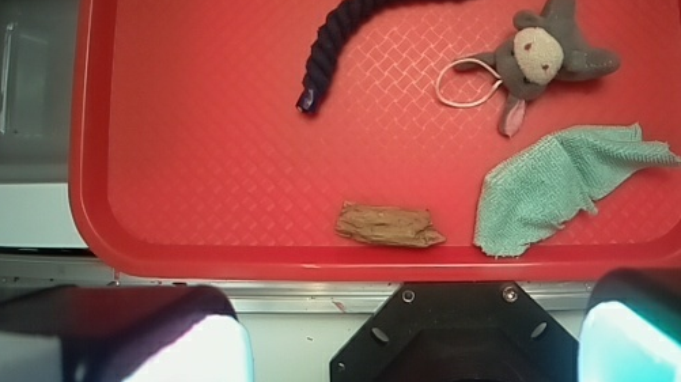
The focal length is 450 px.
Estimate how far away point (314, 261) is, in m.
0.270
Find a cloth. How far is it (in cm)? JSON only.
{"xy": [562, 185], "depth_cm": 26.1}
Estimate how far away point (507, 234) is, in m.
0.265
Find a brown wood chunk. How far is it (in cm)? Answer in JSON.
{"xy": [390, 224], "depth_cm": 27.0}
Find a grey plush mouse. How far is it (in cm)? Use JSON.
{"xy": [543, 57], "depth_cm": 24.6}
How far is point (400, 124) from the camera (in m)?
0.285
